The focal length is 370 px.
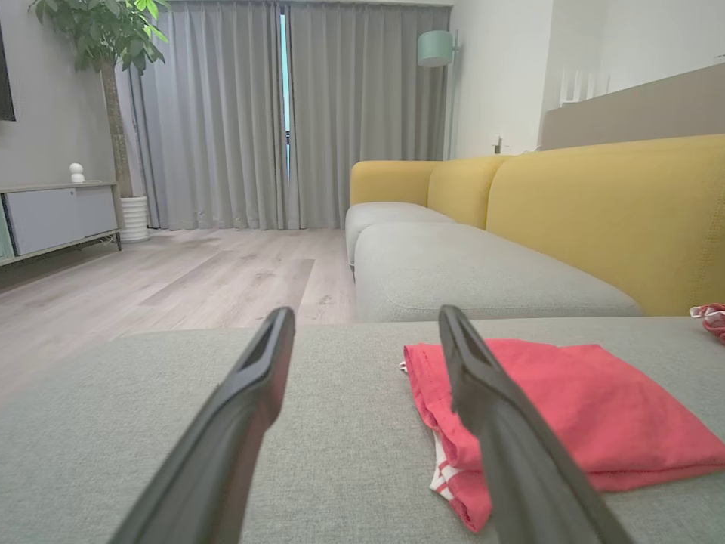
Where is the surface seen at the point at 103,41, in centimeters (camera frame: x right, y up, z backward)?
(-185.2, 165.8, -262.0)

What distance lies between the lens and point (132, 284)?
6.230 feet

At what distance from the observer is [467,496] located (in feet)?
0.697

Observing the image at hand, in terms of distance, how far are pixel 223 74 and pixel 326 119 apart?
3.340ft

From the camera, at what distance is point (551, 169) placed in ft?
3.968

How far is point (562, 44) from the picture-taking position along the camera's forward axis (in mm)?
1745

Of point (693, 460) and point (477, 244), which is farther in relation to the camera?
point (477, 244)

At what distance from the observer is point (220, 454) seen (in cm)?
6.1

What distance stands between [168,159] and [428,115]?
8.320 feet

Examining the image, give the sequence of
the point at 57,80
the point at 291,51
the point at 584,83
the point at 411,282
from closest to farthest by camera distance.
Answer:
the point at 411,282 < the point at 584,83 < the point at 57,80 < the point at 291,51

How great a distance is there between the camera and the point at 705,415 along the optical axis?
0.299 meters

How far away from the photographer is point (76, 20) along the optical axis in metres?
2.438

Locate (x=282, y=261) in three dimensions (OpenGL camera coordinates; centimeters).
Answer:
(-52.6, 7.2, -242.5)

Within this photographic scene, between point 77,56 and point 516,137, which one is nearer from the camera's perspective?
point 516,137

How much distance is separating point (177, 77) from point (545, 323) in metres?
3.964

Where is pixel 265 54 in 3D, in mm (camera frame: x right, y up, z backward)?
(-882, 1987, -3402)

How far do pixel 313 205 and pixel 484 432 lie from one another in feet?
12.418

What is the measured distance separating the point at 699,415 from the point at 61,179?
335.4 centimetres

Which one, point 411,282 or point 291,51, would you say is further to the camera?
point 291,51

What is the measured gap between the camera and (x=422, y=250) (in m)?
1.032

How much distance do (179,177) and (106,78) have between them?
101.9 cm

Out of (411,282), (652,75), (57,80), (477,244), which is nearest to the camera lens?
(411,282)

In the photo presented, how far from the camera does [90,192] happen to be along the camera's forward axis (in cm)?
235.8
